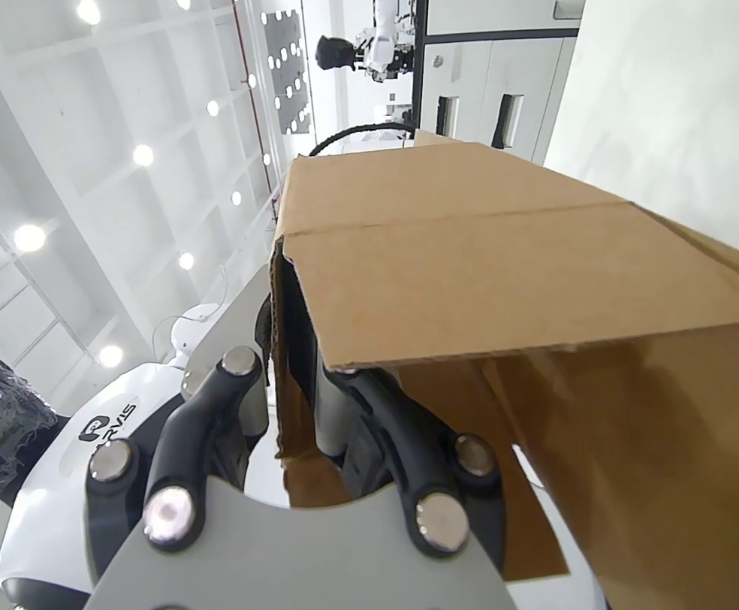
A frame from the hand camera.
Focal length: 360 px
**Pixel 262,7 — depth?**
It's about 535.5 cm away.

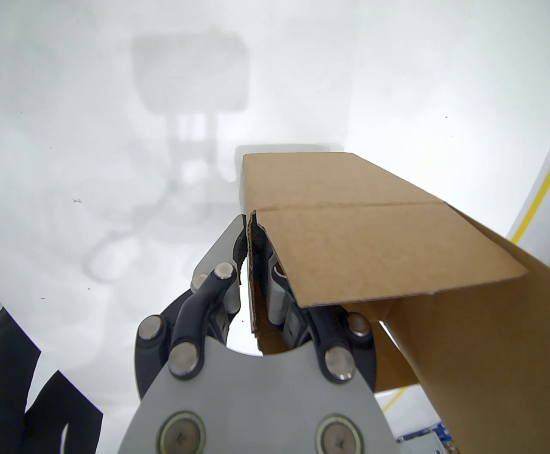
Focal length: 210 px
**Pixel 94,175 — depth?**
It's about 15.4 cm away.

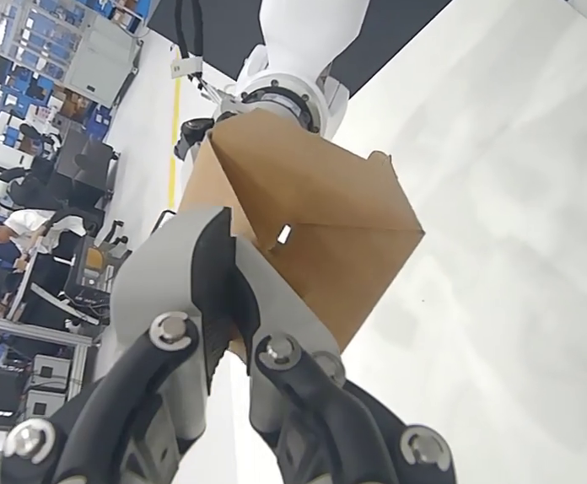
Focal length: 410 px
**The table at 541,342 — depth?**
It's about 35.1 cm away.

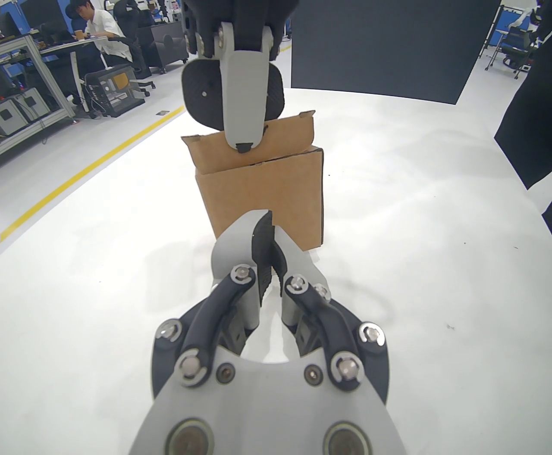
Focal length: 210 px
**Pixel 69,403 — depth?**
It's about 12.9 cm away.

